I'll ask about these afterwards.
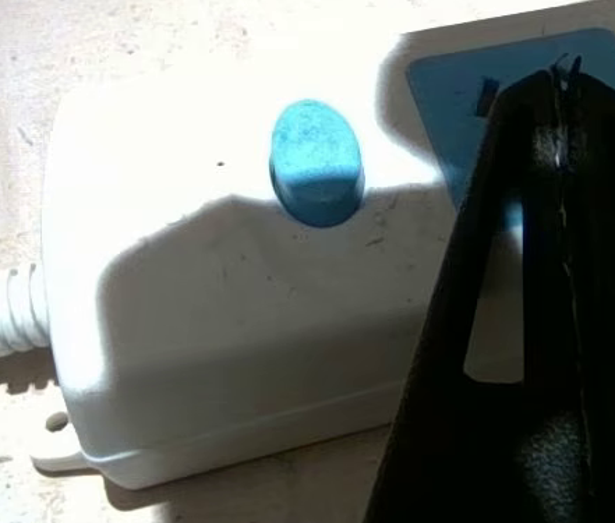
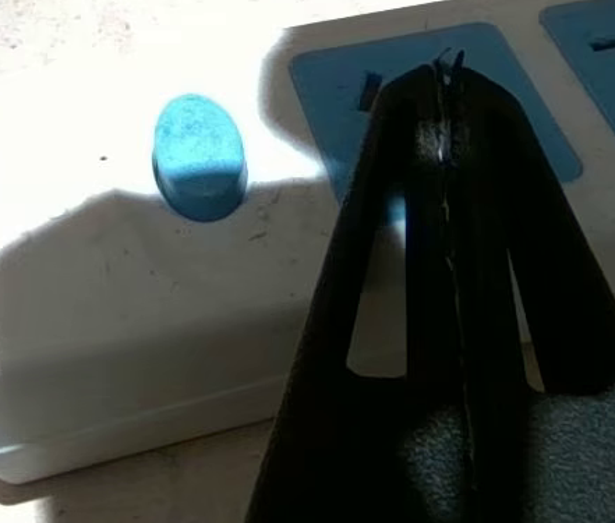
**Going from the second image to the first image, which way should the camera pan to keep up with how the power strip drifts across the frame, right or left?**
Right.

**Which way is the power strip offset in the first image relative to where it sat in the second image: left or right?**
Right.

